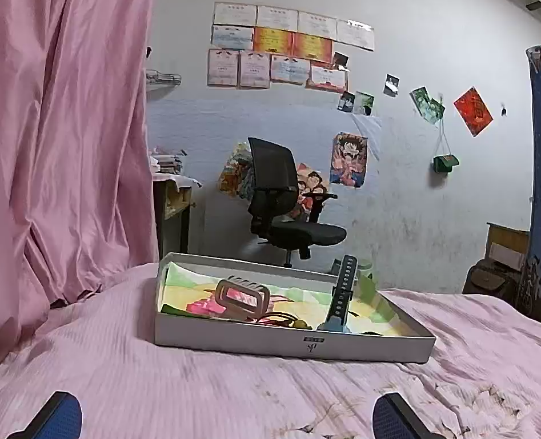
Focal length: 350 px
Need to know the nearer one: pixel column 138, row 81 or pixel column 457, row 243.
Pixel column 138, row 81.
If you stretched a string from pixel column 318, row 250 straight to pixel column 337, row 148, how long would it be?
It comes to 0.72 m.
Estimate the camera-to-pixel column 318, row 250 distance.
Somewhere near 2.39 m.
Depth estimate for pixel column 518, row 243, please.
It's about 1.49 m away.
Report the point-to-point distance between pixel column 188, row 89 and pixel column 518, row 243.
About 2.15 m apart.
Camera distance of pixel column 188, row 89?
2.20 m from the camera.
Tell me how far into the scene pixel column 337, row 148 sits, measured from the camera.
It's 2.37 m away.
